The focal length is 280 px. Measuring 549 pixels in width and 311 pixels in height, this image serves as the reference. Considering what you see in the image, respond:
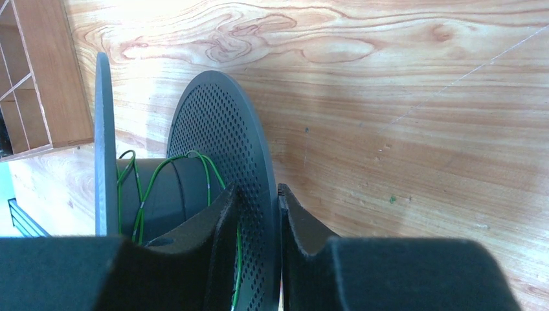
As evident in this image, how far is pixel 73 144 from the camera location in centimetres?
34.0

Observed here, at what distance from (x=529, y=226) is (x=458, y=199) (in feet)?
0.10

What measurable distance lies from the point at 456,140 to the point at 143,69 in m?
0.27

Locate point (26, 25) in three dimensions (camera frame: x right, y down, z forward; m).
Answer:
(-0.276, -0.144, 0.311)

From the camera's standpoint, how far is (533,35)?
0.12m

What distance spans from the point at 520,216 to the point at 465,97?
6.1cm

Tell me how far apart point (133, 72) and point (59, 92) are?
124 mm

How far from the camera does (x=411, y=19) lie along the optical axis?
138mm

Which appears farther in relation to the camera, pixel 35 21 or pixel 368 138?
pixel 35 21

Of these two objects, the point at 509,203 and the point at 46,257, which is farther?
the point at 509,203

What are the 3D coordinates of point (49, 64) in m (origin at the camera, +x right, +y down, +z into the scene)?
(-0.263, -0.105, 0.325)

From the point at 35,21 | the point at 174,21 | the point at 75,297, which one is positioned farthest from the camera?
the point at 35,21

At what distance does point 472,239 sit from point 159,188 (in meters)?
0.17

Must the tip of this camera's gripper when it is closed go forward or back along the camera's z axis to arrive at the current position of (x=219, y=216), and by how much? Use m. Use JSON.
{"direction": "back", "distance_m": 0.052}

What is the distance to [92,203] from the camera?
41.2 centimetres

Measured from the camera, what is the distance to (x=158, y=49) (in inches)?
10.00

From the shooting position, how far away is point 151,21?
25.2cm

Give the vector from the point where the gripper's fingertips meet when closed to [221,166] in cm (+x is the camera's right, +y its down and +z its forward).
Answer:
(-2.4, -1.2, 1.6)

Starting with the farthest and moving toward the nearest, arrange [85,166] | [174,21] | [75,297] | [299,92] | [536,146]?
[85,166]
[174,21]
[299,92]
[536,146]
[75,297]

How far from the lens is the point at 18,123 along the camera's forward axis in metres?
0.41

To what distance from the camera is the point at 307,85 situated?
17.7cm

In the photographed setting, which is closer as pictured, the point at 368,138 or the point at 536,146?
the point at 536,146

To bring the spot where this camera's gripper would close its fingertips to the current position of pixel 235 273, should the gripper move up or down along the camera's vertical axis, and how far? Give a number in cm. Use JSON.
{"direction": "down", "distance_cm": 4.5}

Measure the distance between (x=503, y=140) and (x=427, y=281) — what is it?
0.13m

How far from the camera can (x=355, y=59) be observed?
6.18 inches

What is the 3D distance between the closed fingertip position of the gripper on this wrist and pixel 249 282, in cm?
4.6

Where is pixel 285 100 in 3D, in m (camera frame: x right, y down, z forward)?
(0.009, -0.036, 0.188)
